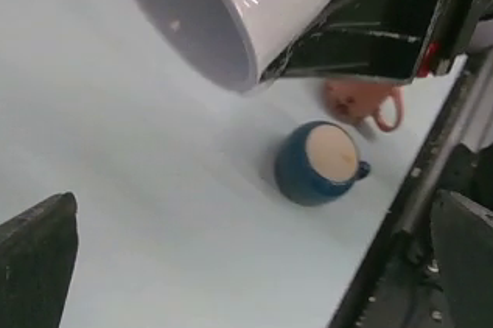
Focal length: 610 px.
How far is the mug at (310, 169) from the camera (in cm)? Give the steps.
Real size ≈ 9.1 cm
Opposite edges: (283, 191), (350, 137)
Size in pixels = √((350 - 283)² + (191 - 137)²) = 86 px
Depth = focal length × real size / size in pixels = 610 × 9.1 / 86 = 64.5 cm
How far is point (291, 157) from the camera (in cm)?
61.9
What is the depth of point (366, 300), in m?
0.64
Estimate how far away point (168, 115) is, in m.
0.62
